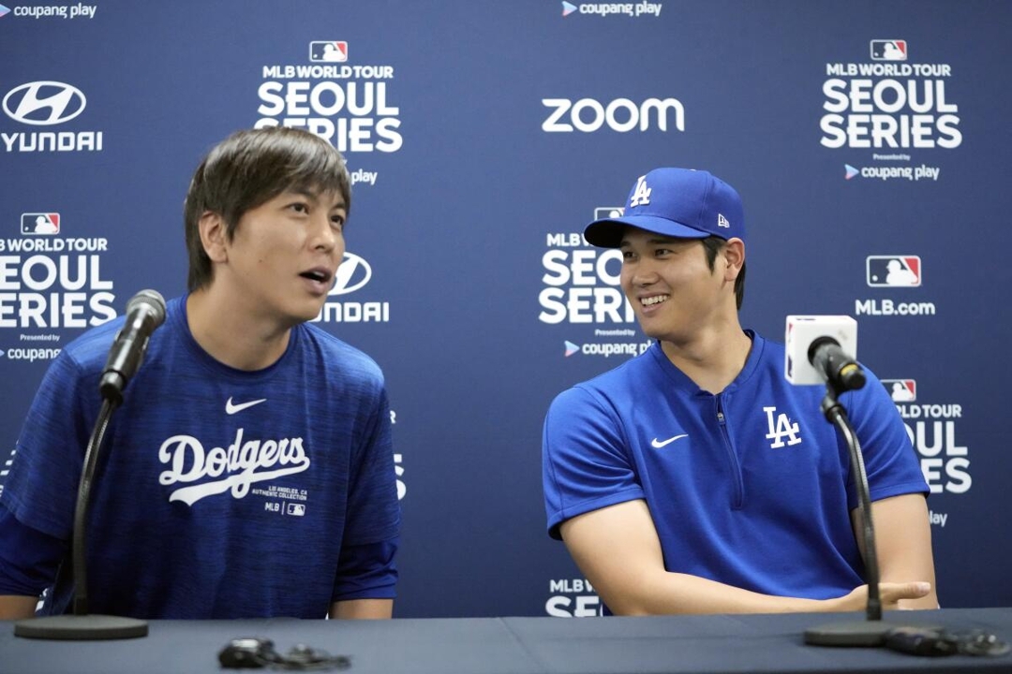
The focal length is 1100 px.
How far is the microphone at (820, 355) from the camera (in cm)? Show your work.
Edge pixels: (784, 370), (864, 370)
Actual size across the line of sight ≈ 10.1 cm
Size in pixels = 864 − 784 = 80 px
Distance from the camera = focal length × actual size ÷ size in pixels = 1100 × 10.1 ÷ 80 = 138.9 cm
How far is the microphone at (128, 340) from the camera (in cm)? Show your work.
Edge pixels: (157, 291), (102, 396)
Actual size across the line of sight ≈ 14.3 cm
Size in pixels = √((157 − 102)² + (396 − 291)²) = 119 px
Distance from the camera = focal length × actual size ÷ size in pixels = 1100 × 14.3 ÷ 119 = 132.2 cm
